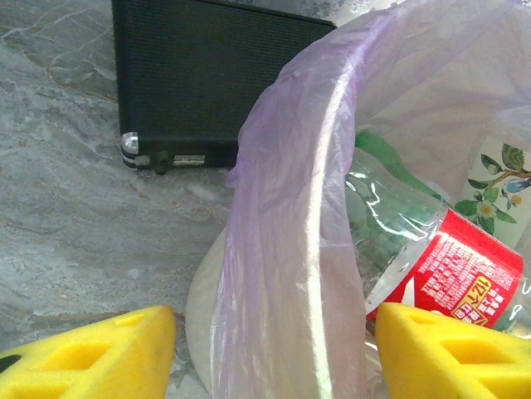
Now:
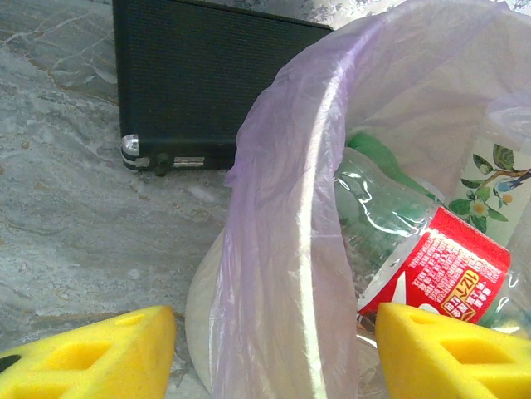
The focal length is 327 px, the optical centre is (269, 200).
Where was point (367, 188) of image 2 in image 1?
[375, 190]
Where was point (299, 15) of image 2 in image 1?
[301, 11]
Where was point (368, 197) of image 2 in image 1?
[376, 199]
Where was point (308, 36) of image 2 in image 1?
[311, 32]
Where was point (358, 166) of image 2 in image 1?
[364, 167]
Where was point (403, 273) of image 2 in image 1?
[412, 278]
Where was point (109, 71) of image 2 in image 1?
[108, 67]
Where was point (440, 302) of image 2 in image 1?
[450, 310]
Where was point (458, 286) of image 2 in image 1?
[469, 292]
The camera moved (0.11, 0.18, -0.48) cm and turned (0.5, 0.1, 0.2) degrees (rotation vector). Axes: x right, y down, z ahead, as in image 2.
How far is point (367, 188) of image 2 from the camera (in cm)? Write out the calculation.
Same point in image 1: (375, 190)
Lens distortion: small
Without the rotation = (375, 190) rotated by (-0.5, -0.1, -0.2) degrees = (374, 192)
Parallax in x = 374 - 367 = 7 px, too small to triangulate
Depth by eye ≈ 13.8 cm
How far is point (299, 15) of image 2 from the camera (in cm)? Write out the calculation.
Same point in image 1: (301, 11)
Lens distortion: small
Without the rotation = (301, 11) rotated by (-0.5, -0.1, -0.2) degrees = (300, 15)
Parallax in x = 300 - 299 = 1 px, too small to triangulate
Depth by eye ≈ 50.5 cm
